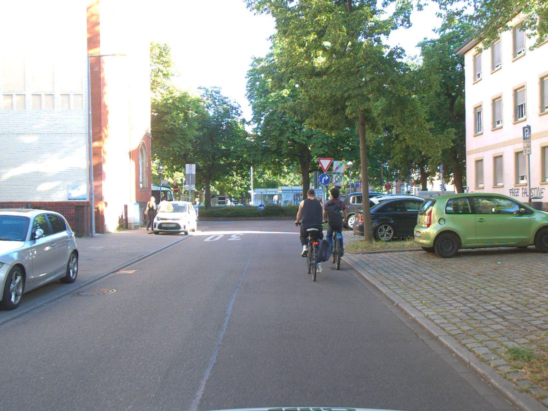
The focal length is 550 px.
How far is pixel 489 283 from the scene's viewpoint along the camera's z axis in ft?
30.1

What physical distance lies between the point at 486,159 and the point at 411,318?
26.5m

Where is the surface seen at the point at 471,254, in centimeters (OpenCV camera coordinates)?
(481, 114, 1344)

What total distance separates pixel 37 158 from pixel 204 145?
2125 centimetres

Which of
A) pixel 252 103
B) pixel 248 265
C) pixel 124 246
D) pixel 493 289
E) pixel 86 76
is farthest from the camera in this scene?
pixel 252 103

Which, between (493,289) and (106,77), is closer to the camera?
(493,289)

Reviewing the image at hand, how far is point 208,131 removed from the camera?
47.8 metres

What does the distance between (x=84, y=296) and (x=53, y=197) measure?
668 inches

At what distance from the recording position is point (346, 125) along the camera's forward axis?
1637 centimetres

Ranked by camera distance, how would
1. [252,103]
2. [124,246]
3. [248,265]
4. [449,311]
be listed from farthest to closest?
1. [252,103]
2. [124,246]
3. [248,265]
4. [449,311]

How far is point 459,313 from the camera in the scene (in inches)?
288

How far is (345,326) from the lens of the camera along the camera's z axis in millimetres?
6968

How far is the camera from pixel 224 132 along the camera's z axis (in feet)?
164

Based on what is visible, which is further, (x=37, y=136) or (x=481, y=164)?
(x=481, y=164)

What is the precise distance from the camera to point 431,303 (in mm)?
7951

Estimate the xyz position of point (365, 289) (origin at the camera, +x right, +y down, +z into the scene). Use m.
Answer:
(1.62, 1.42, 9.79)

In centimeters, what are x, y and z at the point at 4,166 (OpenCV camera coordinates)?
(-1205, -166, 2492)

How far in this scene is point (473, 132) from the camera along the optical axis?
33510 millimetres

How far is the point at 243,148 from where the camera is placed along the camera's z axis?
44581mm

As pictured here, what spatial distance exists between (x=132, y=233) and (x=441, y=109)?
71.9 ft

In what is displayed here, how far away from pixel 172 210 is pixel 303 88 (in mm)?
12220

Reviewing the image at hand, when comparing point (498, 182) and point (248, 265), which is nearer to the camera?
point (248, 265)

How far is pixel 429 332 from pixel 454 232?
286 inches
